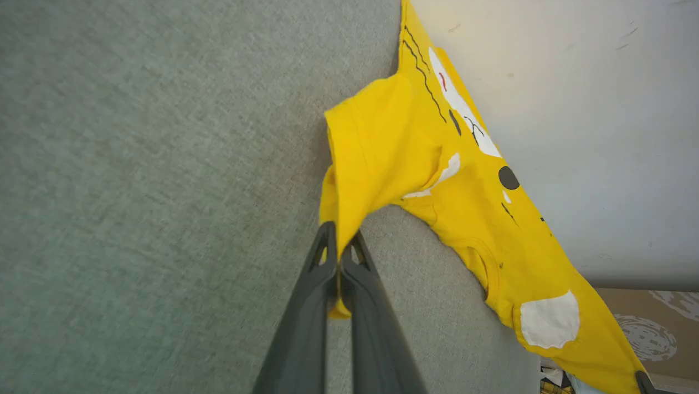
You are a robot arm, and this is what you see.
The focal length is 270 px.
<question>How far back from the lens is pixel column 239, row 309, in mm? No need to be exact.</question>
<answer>130 mm</answer>
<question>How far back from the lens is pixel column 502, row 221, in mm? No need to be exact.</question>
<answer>262 mm</answer>
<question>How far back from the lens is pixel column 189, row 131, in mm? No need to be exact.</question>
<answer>118 mm</answer>
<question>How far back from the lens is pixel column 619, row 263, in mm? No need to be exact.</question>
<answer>866 mm</answer>
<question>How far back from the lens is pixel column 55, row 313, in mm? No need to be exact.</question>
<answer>90 mm</answer>
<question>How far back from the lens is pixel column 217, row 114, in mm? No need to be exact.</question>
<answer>127 mm</answer>
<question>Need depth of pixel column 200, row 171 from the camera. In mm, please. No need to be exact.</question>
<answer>121 mm</answer>
